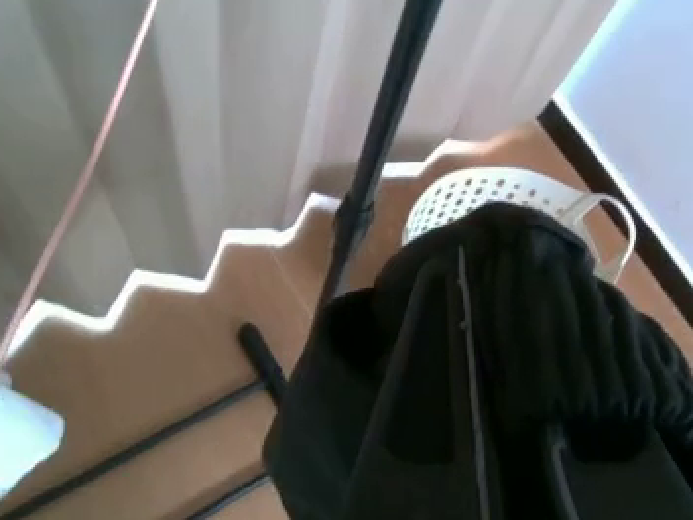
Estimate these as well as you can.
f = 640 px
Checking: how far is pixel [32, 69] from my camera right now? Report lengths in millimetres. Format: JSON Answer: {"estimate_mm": 804}
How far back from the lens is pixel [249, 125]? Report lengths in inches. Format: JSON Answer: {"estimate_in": 43.3}
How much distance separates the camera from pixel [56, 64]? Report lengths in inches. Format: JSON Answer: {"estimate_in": 32.6}
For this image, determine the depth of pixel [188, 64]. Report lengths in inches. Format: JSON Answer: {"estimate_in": 35.5}
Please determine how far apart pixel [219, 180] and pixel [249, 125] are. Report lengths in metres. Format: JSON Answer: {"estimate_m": 0.152}
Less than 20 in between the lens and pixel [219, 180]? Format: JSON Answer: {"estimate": false}
